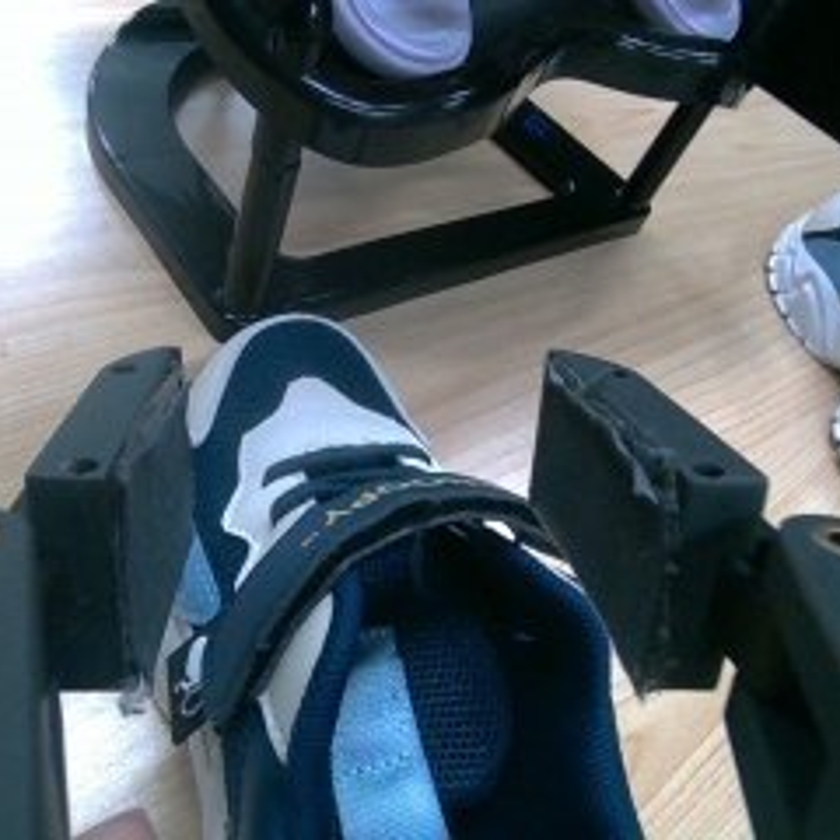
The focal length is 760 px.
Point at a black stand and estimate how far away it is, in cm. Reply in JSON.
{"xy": [372, 124], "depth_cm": 21.9}
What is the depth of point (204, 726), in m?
0.16
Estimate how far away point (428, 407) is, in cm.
29.3
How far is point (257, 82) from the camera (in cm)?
21.5
